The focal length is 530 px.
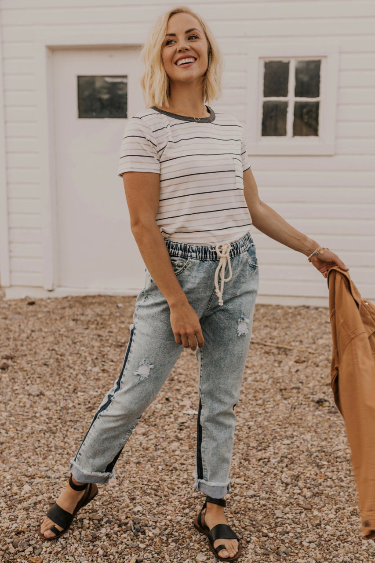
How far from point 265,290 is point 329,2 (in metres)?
2.97

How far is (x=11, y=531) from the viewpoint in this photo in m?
2.20

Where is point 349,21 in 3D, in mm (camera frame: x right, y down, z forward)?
(1605, -2576, 5250)

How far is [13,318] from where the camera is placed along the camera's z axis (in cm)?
536

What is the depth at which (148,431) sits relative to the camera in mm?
3127

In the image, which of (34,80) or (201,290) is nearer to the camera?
(201,290)

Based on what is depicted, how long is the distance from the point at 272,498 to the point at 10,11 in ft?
18.2

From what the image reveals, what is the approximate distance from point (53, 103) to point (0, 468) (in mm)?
4363

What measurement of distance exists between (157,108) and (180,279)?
602 mm

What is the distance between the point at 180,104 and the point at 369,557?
1.89 m

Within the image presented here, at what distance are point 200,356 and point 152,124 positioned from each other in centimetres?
89

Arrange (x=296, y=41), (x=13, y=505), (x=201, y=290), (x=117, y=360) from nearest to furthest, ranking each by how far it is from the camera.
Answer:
1. (x=201, y=290)
2. (x=13, y=505)
3. (x=117, y=360)
4. (x=296, y=41)

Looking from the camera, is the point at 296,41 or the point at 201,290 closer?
the point at 201,290

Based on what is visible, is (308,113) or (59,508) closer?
(59,508)

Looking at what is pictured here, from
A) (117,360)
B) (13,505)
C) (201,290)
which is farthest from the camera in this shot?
(117,360)

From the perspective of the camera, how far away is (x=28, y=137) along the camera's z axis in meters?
5.88

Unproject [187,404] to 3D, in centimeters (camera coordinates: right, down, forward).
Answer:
(0, 81, 350)

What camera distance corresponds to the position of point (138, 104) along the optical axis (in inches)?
228

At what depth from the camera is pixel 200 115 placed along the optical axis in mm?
1932

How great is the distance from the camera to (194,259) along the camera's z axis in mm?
1819

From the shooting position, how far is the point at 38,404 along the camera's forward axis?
3.45m

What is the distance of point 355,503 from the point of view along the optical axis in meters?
2.45

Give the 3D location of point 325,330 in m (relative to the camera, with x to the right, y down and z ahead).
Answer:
(1.31, 0.46, 5.00)
